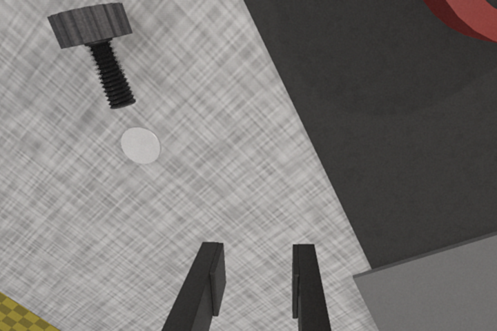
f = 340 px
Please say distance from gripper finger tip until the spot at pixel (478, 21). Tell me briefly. roughly 12.0 cm
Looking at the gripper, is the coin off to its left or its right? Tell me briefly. Hmm, left.
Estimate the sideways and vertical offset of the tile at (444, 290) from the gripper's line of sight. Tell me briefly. The move is 10.5 cm right and 6.0 cm down.
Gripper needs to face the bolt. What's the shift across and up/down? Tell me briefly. The move is 6.3 cm left and 8.4 cm up.
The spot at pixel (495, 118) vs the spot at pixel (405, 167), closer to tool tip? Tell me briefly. The answer is the spot at pixel (405, 167).
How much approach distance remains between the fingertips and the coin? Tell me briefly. The coin is 5.6 cm ahead.
